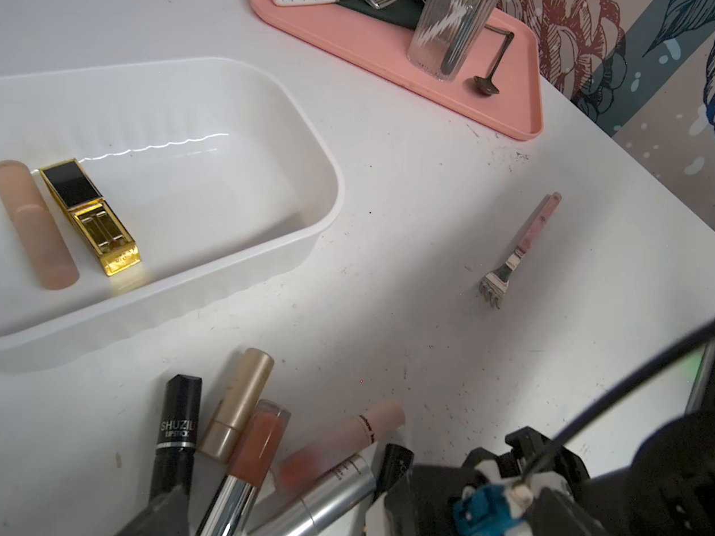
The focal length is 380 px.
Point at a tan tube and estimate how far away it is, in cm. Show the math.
Position in the image: (24, 205)
Opposite edges: (4, 161), (64, 287)
Size in pixels = sqrt((64 - 4)**2 + (287 - 161)**2) = 140 px
Actual size ~ 9.2 cm
Distance = focal length * actual size / size in pixels = 380 * 9.2 / 140 = 25.0 cm
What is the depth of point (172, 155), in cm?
31.2
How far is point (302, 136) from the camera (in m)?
0.284
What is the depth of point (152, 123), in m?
0.293
